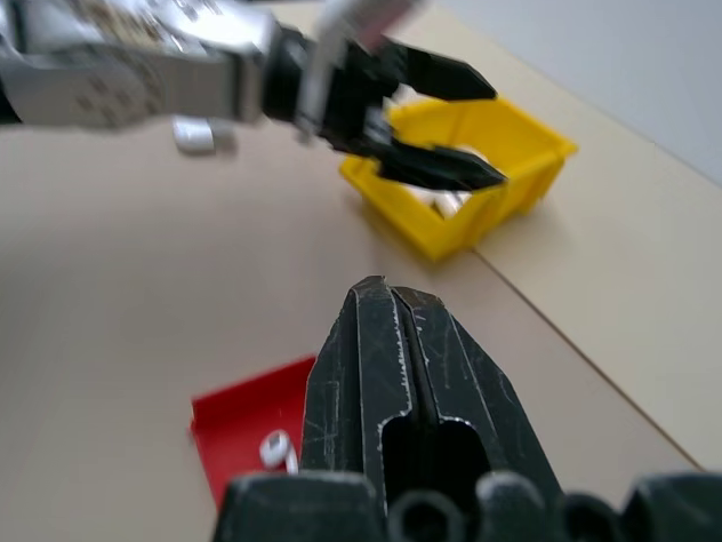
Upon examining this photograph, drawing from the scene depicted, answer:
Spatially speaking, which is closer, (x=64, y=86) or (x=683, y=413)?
(x=64, y=86)

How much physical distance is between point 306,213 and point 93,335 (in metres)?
0.188

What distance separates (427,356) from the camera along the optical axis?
67 mm

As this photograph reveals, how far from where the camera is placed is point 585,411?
311 millimetres

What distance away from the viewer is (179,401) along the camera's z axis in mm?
256

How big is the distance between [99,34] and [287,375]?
0.201 meters

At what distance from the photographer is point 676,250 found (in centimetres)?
46.7

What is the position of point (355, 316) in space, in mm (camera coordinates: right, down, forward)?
(-1, 7, 74)

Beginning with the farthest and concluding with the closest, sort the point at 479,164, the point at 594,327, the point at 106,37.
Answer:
the point at 594,327 → the point at 479,164 → the point at 106,37

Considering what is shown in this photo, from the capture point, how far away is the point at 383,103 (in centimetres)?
27.0

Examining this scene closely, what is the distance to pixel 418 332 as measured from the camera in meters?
0.071

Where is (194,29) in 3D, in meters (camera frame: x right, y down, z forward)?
(-0.088, -0.129, 0.236)

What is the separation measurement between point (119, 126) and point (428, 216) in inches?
8.38

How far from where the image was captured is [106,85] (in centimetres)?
23.4

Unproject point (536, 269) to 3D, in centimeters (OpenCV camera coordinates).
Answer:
(15.6, -0.2, 40.2)

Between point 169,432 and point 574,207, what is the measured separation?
439mm

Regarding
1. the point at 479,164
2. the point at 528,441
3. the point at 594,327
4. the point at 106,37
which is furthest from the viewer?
the point at 594,327

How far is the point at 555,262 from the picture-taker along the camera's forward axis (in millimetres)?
414

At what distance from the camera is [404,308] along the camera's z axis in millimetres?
77

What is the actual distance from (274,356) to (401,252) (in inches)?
5.76

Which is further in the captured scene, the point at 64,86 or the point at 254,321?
the point at 254,321
